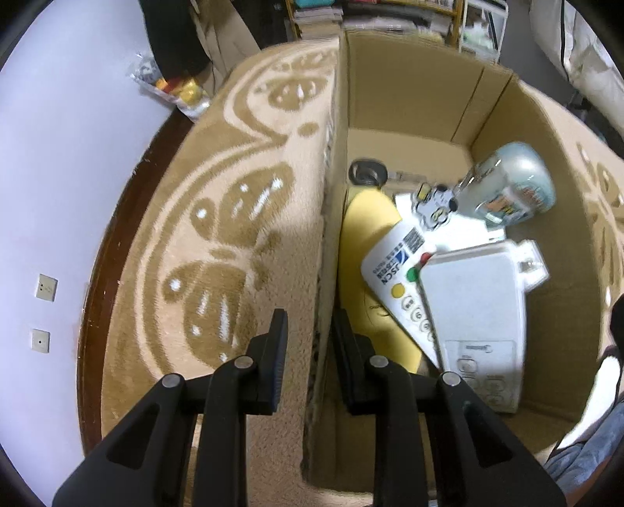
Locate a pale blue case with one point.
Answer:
(515, 183)

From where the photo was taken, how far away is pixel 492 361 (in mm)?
90

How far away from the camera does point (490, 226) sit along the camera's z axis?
0.128 meters

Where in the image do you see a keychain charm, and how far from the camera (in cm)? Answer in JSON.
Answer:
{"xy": [433, 207], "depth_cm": 13.8}

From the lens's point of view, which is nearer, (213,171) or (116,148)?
(213,171)

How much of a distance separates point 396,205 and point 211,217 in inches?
6.80

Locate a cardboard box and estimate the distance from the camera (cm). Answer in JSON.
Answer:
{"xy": [389, 85], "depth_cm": 15.5}

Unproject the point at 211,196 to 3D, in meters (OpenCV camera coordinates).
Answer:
(-0.103, -0.062, 0.235)

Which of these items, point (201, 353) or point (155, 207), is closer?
point (201, 353)

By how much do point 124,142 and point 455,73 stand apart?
1.104 m

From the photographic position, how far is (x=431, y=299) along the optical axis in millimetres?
106

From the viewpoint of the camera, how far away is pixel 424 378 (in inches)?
2.78

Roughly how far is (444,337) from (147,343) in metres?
0.255

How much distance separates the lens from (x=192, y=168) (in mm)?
257

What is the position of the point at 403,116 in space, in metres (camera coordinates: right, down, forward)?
(0.087, -0.129, 0.185)

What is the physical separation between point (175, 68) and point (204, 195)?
32.71 inches

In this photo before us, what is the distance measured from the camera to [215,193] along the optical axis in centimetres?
23.6

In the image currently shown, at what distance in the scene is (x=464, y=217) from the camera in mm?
130

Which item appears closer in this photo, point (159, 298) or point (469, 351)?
point (469, 351)

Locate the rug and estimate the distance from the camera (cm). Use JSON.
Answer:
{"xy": [218, 218], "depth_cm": 22.4}

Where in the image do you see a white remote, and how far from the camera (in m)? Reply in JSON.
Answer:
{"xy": [393, 281], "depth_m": 0.113}

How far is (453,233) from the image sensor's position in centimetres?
13.2
